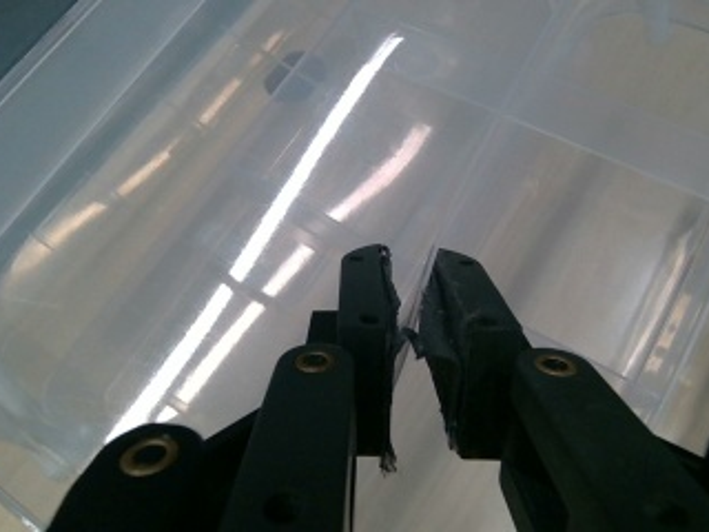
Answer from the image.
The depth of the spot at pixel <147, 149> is 35.7cm.
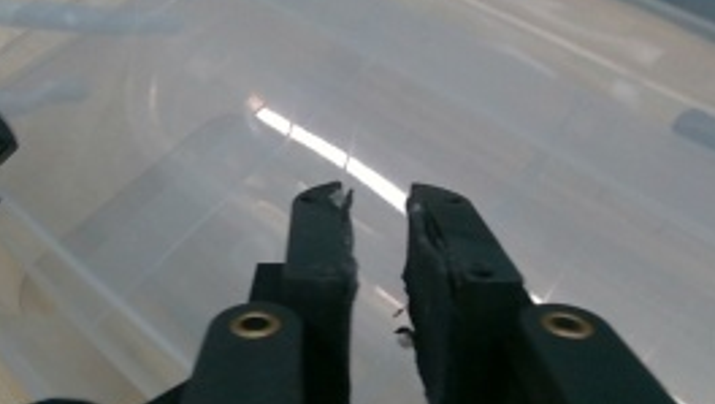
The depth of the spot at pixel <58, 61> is 39.3cm.
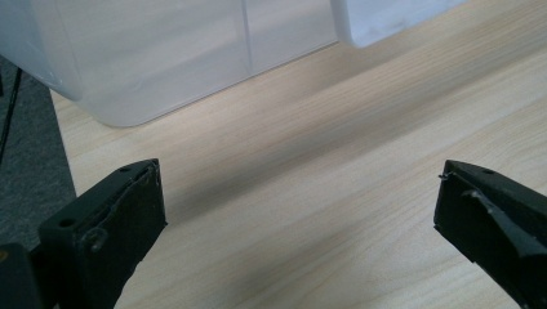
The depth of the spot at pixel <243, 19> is 17.8cm.
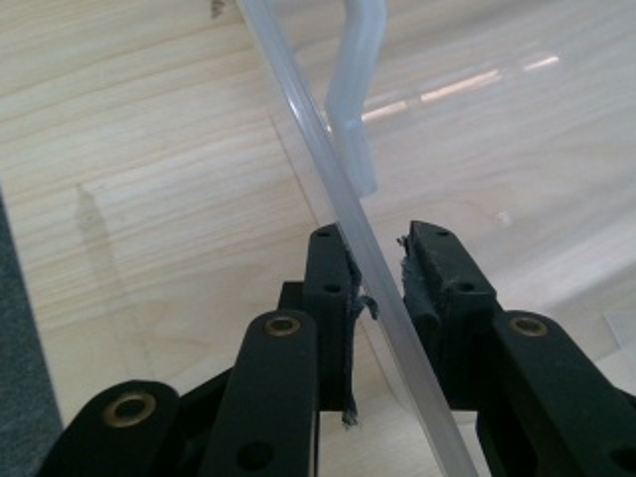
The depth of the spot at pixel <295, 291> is 8.9cm.
